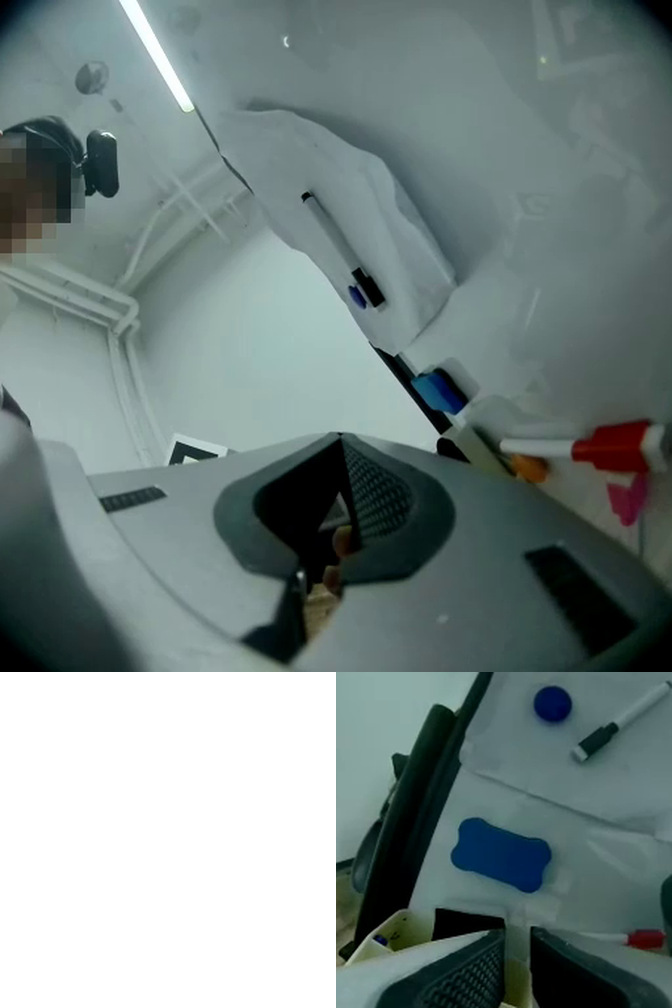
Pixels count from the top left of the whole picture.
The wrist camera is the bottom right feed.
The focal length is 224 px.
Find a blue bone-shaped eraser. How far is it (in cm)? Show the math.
Position in the image: (501, 855)
Edges: (458, 839), (544, 870)
Size in pixels = √((544 - 458)² + (870 - 839)²) = 91 px
Actual size ≈ 6.8 cm
Distance = focal length · actual size / size in pixels = 224 · 6.8 / 91 = 16.7 cm
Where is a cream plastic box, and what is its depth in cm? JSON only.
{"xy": [381, 939], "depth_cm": 13.9}
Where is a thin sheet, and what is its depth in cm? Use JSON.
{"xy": [626, 795], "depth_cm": 16.2}
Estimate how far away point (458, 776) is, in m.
0.173
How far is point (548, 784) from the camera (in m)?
0.167
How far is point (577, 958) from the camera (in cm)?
7.6
